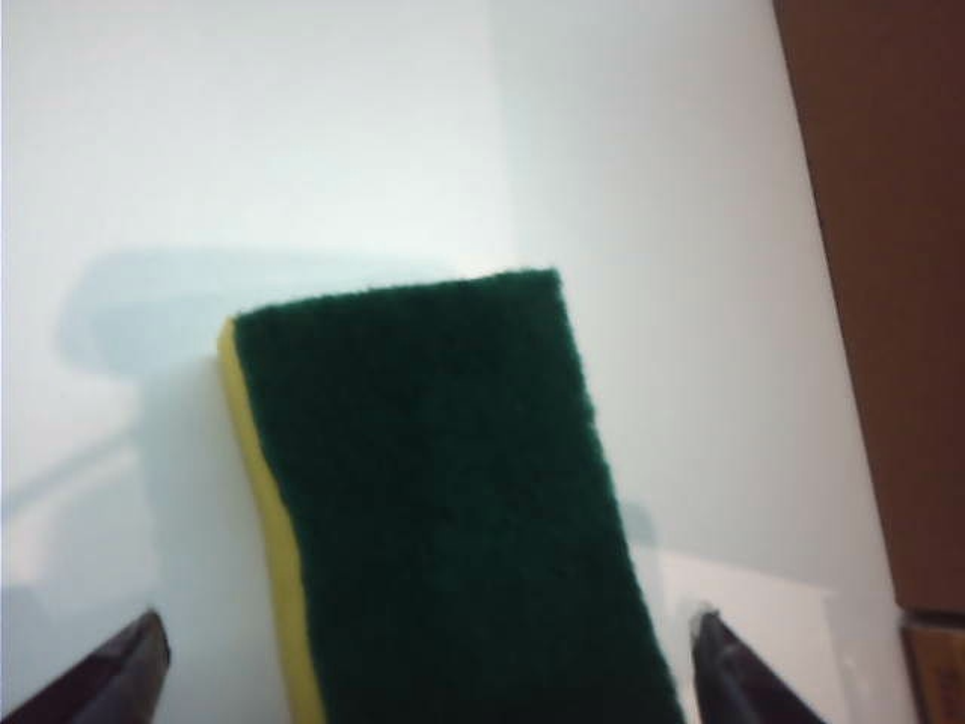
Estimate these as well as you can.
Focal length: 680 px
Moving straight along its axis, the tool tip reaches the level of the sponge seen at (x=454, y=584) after 1.0 in.
